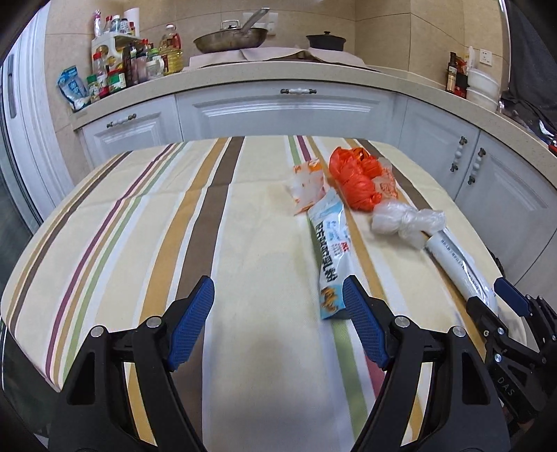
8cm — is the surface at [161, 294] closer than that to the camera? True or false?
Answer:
false
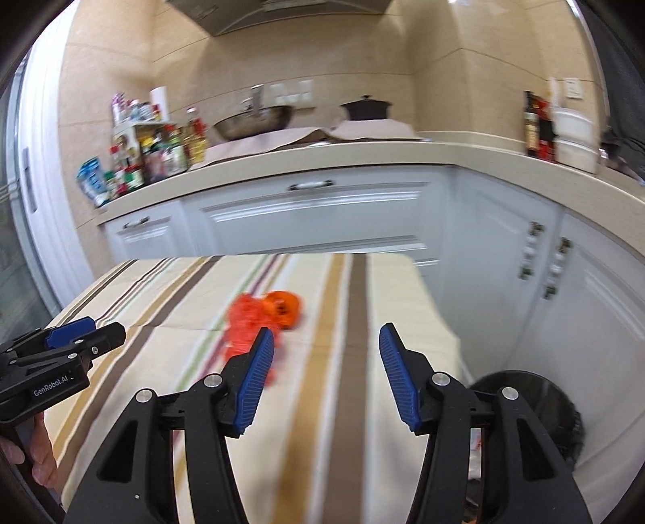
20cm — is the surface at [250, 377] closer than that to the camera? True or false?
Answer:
true
